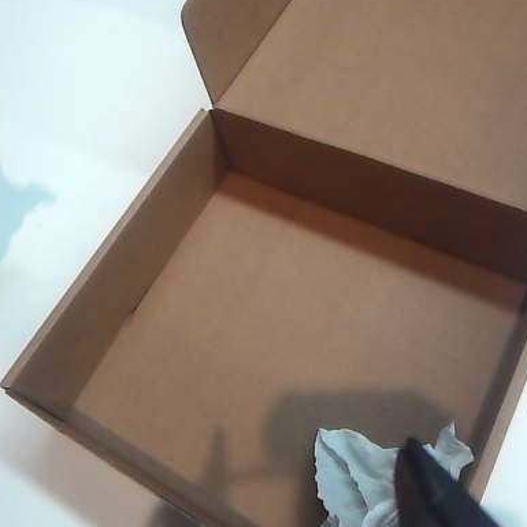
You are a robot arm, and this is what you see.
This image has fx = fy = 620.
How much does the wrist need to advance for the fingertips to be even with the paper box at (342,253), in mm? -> 233 mm
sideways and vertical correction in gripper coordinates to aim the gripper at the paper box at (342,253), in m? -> 0.065 m right, then 0.123 m down
